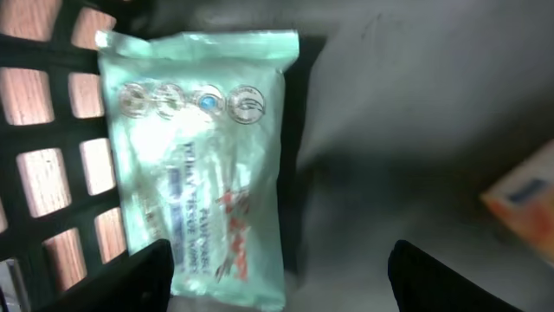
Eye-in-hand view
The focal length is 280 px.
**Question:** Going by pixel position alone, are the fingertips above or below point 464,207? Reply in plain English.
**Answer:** In the image, the fingertips are below point 464,207.

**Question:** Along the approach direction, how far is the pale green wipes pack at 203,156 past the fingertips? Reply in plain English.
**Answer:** The pale green wipes pack at 203,156: 2.4 cm.

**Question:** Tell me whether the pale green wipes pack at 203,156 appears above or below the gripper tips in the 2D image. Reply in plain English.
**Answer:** In the 2D image, the pale green wipes pack at 203,156 is above the gripper tips.

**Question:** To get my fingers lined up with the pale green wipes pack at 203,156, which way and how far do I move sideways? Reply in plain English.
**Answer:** 2.7 cm left, roughly.

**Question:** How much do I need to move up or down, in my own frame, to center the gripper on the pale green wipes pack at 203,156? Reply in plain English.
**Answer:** Nudge it 2.6 cm up.

